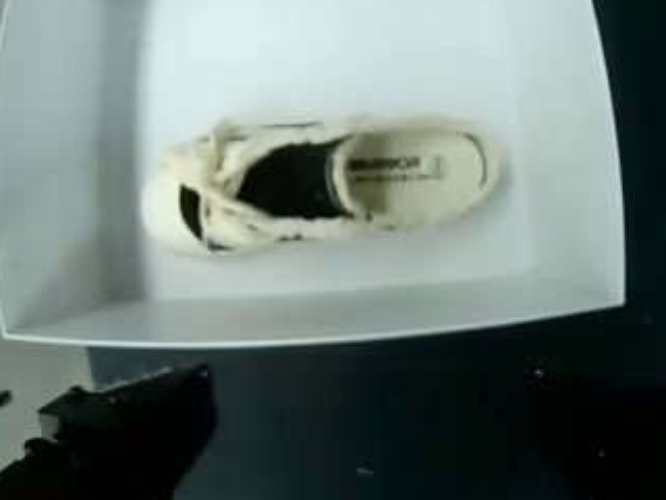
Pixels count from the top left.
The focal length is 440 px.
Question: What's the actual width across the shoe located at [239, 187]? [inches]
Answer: 2.7 in

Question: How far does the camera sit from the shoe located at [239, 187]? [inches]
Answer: 11.1 in

